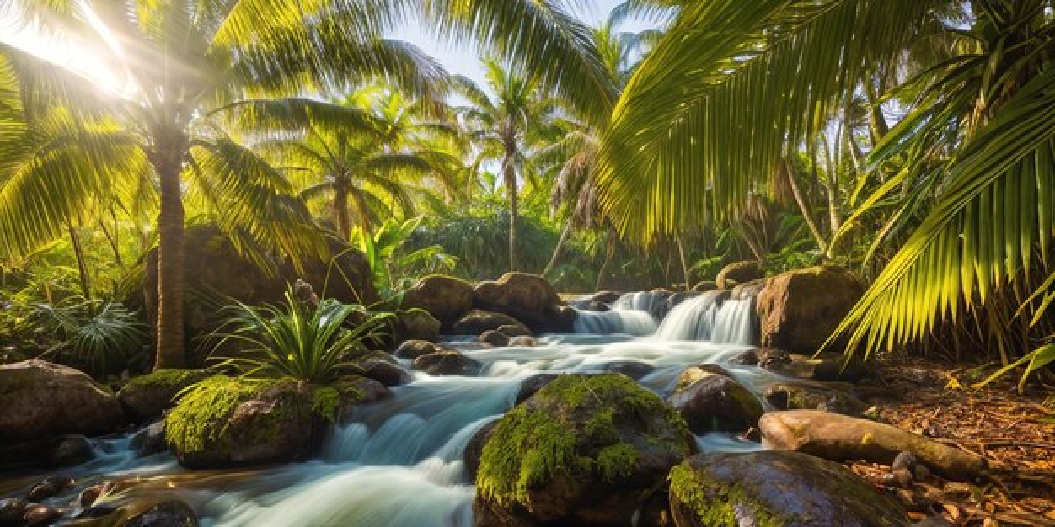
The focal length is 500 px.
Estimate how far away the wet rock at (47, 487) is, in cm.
386.5
